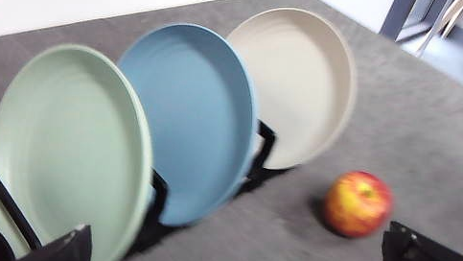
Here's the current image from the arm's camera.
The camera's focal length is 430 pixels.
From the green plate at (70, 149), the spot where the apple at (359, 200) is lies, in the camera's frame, 28 centimeters right, 6 centimeters down and 8 centimeters forward.
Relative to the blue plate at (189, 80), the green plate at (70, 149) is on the left in the image.
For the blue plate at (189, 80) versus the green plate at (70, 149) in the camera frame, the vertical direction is up.
